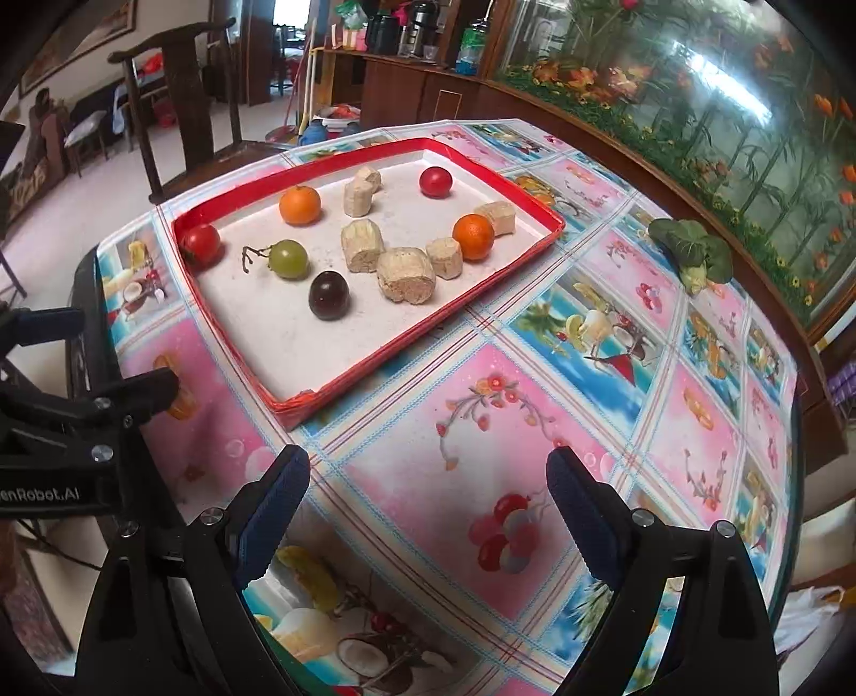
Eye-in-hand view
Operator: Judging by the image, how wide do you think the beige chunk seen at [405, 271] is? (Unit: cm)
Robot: 3.5
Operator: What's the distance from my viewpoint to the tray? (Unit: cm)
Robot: 17.6
